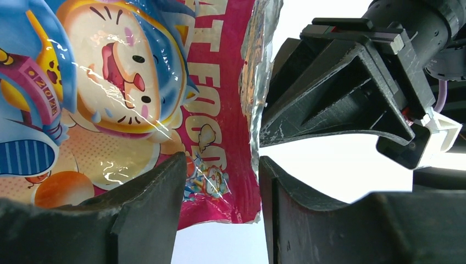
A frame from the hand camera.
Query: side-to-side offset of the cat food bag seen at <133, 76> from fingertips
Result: Roughly 5.1 cm to the left.
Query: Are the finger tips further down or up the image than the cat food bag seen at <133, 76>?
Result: The finger tips are further down in the image.
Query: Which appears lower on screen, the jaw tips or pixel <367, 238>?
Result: In the photo, pixel <367, 238> appears lower than the jaw tips.
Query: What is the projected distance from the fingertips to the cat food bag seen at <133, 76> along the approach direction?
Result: 3.0 cm from the fingertips.
